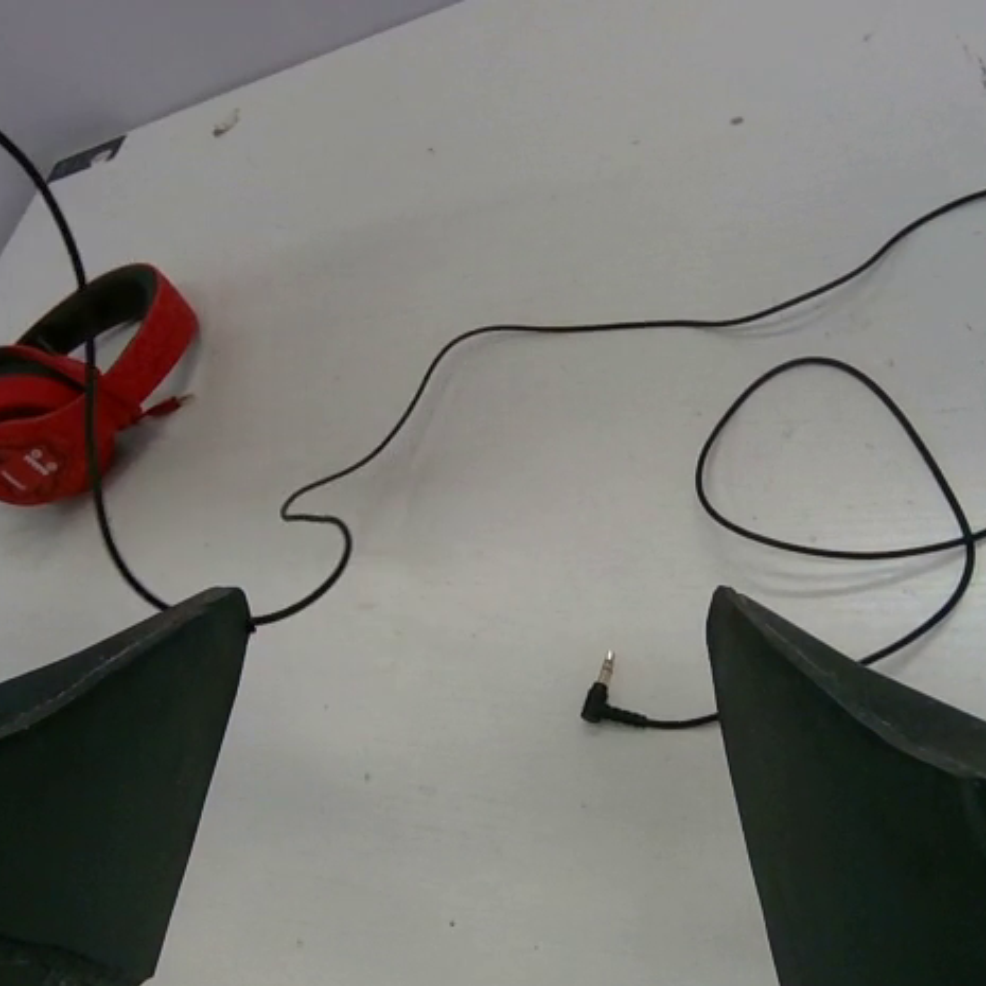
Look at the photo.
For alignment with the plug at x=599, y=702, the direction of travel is right.
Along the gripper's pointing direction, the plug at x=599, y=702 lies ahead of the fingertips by 60 millimetres.
